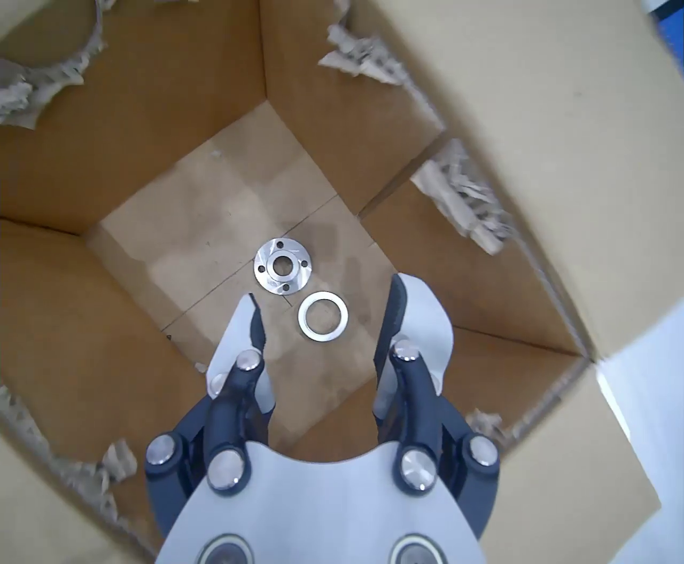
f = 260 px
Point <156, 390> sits 0.20 m from the camera.
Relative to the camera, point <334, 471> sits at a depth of 0.07 m.
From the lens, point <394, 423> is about 0.08 m away.
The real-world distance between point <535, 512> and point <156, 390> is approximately 0.26 m.
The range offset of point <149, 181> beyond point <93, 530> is 0.13 m.
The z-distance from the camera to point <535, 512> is 0.14 m.
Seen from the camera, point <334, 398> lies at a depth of 0.28 m.
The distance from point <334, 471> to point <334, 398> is 0.22 m.
